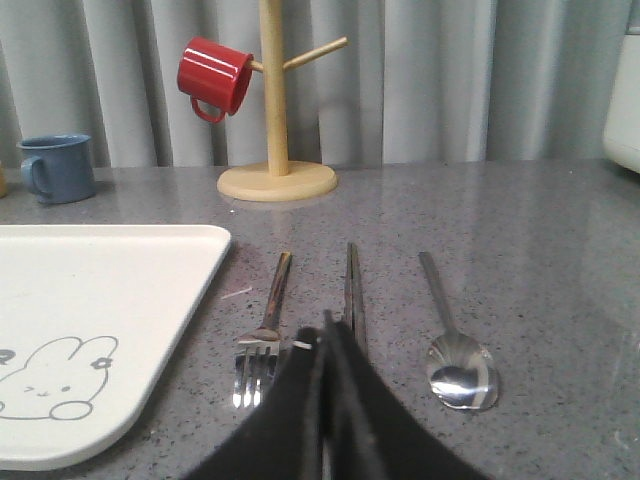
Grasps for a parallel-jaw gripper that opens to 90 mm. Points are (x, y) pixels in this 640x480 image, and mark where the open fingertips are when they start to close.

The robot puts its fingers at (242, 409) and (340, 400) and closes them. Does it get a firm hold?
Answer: No

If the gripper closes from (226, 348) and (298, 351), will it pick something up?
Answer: Yes

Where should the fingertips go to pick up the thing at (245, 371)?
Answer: [[219, 360], [299, 358]]

